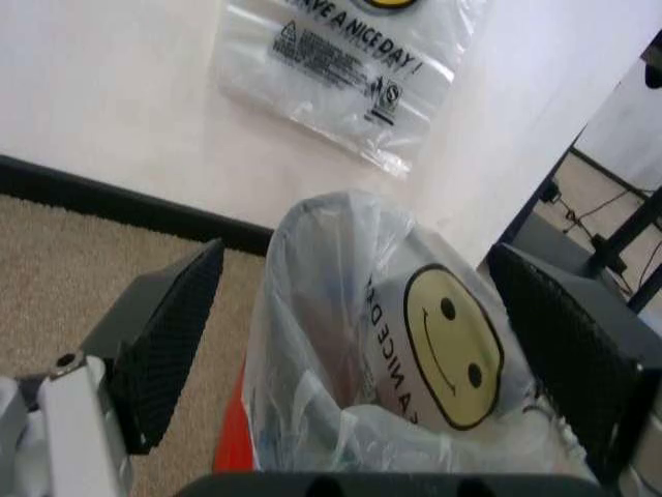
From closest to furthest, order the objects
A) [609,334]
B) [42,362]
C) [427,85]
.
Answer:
[609,334]
[42,362]
[427,85]

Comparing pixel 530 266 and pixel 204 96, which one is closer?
pixel 530 266

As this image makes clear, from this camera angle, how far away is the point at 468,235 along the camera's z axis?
749 millimetres

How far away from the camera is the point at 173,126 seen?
1.552ft

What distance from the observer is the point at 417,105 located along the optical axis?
0.494 meters

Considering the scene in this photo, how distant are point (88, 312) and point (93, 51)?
24.7cm

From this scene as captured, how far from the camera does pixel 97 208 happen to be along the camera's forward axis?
1.675 feet

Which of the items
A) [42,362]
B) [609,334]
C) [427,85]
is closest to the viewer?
[609,334]

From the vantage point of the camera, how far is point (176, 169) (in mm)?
509

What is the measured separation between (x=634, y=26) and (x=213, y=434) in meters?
0.800

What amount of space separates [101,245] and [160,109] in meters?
0.183

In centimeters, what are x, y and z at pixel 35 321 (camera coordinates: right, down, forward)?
(-36.0, 6.4, 40.7)

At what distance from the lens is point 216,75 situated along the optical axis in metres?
0.414

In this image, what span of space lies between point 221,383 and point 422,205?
43.6 cm

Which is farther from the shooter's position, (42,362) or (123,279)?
(123,279)

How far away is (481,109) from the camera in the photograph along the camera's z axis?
570 mm

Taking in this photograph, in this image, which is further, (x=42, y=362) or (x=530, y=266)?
(x=42, y=362)

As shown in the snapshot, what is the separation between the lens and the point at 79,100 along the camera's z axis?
1.405ft

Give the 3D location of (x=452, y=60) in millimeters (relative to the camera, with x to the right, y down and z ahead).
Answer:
(173, -201, 474)

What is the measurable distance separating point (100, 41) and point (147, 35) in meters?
0.054

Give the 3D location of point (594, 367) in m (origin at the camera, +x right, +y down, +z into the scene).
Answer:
(0.063, 0.021, 0.081)

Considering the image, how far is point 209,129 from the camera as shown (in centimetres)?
48.6

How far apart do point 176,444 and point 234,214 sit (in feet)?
0.932
